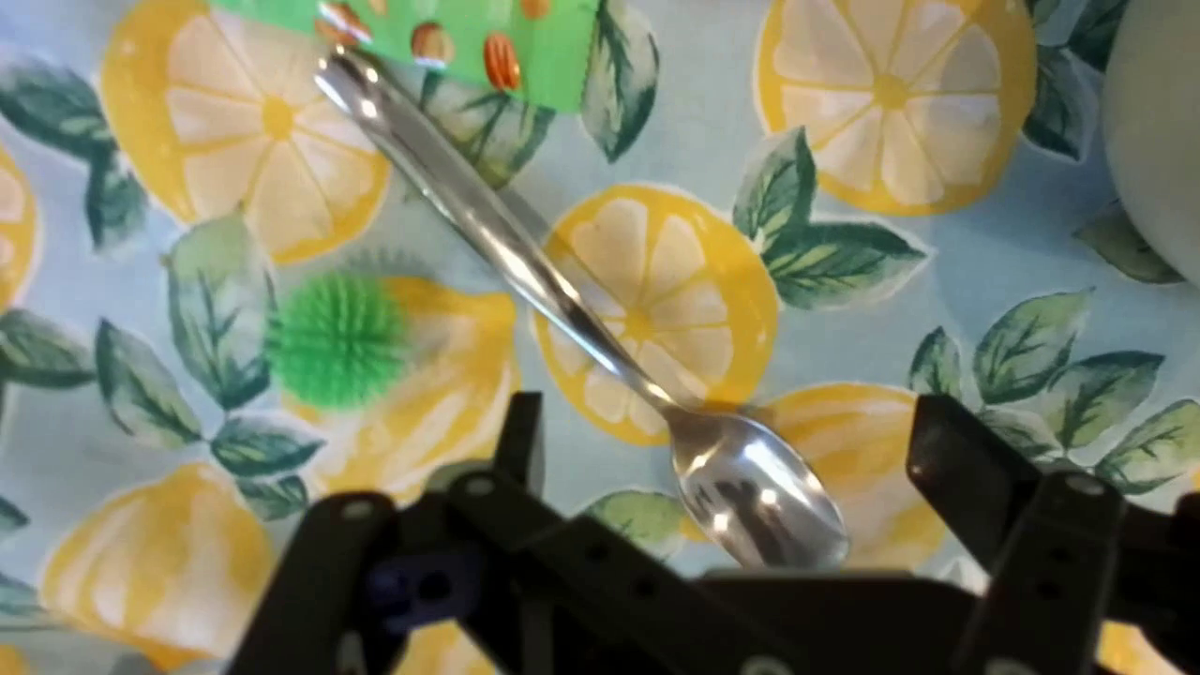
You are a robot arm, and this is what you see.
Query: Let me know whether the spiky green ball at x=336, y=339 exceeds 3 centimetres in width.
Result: Yes
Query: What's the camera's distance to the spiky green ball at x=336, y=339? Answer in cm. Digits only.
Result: 21.0
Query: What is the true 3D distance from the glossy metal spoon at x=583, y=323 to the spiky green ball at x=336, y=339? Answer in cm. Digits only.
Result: 7.6
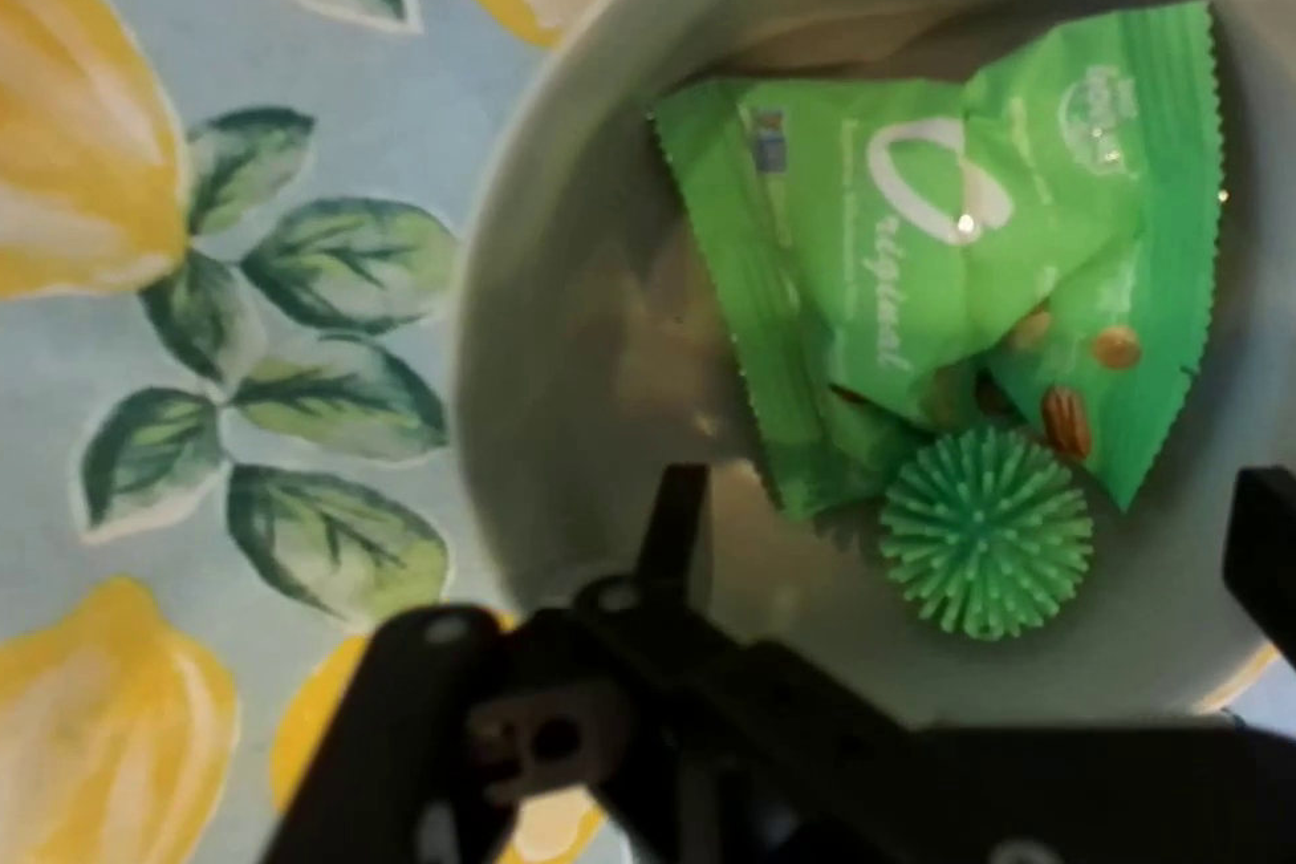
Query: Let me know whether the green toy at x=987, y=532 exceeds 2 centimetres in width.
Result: Yes
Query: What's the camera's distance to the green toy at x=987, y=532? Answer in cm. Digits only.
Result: 17.1
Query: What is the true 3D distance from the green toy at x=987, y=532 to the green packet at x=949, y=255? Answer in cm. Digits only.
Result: 5.0
